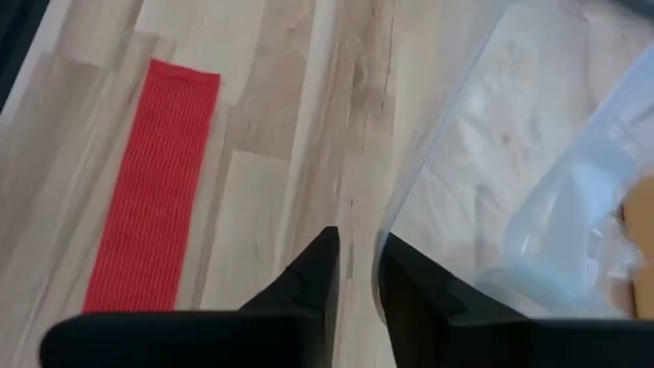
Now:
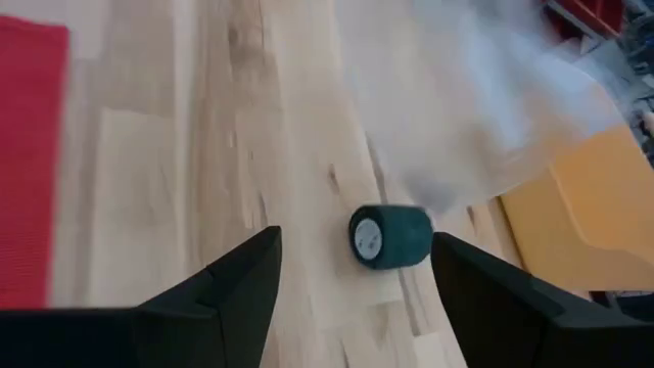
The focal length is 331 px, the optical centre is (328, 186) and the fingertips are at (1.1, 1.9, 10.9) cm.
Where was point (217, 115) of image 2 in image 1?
[327, 159]
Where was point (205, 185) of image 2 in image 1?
[304, 228]
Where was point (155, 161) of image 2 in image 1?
[267, 201]
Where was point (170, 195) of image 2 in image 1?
[273, 234]
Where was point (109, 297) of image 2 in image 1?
[218, 302]
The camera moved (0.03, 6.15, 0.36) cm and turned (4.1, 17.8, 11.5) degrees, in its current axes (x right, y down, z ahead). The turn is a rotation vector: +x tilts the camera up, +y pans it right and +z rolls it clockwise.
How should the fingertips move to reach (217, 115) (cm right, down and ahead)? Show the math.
In image 1: (327, 159)
Lens distortion: small
Corrected for the turn = (327, 159) rotated by (-4.1, -17.8, -11.5) degrees = (218, 193)
Shift in y = 193 − 115 = 78 px
Pixels from centre = 193 − 186 = 7 px
Depth = (focal length × move down − pixels from centre × move ahead) / shift = (331 × 6.15 − 7 × 0.36) / 78 = (2035.65 − 2.52) / 78 = 2033.13 / 78 = 26.1 cm
Right of the camera = (x − centre x) × depth / focal length = (217 − 328) × 26.1 / 331 = -8.8 cm
Down from the camera = (y − centre y) × depth / focal length = (115 − 186) × 26.1 / 331 = -5.6 cm
From the fingertips = (right, down, depth) − fingertips = (-8.8, -5.6, 26.1) − (1.1, 1.9, 10.9) = (-9.9, -7.5, 15.2) cm
Between the fingers? no
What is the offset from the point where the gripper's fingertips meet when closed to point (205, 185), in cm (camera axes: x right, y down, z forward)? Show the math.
In image 1: (304, 228)
Lens distortion: small
Corrected for the turn = (304, 228) rotated by (-4.1, -17.8, -11.5) degrees = (207, 271)
Shift in y = 271 − 185 = 86 px
Pixels from centre = 271 − 186 = 85 px
Depth = (focal length × move down − pixels from centre × move ahead) / shift = (331 × 6.15 − 85 × 0.36) / 86 = (2035.65 − 30.6) / 86 = 2005.05 / 86 = 23.3 cm
Right of the camera = (x − centre x) × depth / focal length = (205 − 328) × 23.3 / 331 = -8.7 cm
Down from the camera = (y − centre y) × depth / focal length = (185 − 186) × 23.3 / 331 = -0.1 cm
From the fingertips = (right, down, depth) − fingertips = (-8.7, -0.1, 23.3) − (1.1, 1.9, 10.9) = (-9.8, -2.0, 12.4) cm
Between the fingers? no
